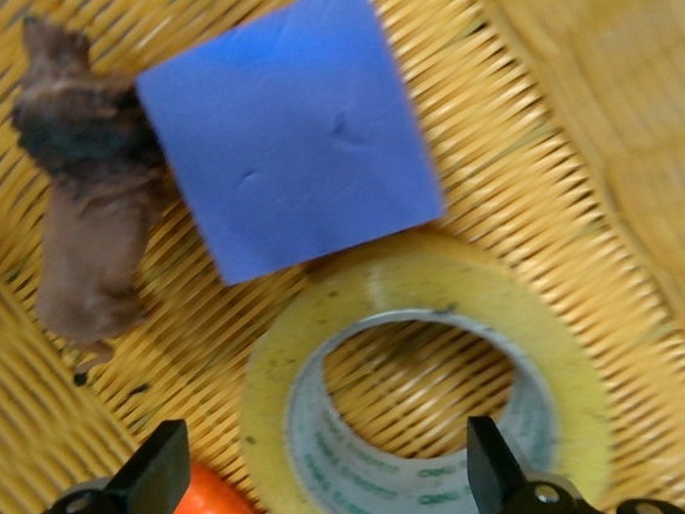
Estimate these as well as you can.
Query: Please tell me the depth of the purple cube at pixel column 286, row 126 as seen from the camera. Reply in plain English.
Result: The image puts the purple cube at pixel column 286, row 126 at a depth of 109 mm.
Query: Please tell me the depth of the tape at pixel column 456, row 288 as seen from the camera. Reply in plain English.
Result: The image puts the tape at pixel column 456, row 288 at a depth of 125 mm.
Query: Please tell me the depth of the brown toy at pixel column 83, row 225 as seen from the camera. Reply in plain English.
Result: The image puts the brown toy at pixel column 83, row 225 at a depth of 133 mm.
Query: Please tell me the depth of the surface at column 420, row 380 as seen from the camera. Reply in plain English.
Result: The image puts the surface at column 420, row 380 at a depth of 180 mm.
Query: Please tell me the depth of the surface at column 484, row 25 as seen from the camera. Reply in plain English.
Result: The image puts the surface at column 484, row 25 at a depth of 148 mm.
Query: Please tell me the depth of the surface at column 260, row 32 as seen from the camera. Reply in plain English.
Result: The image puts the surface at column 260, row 32 at a depth of 107 mm.
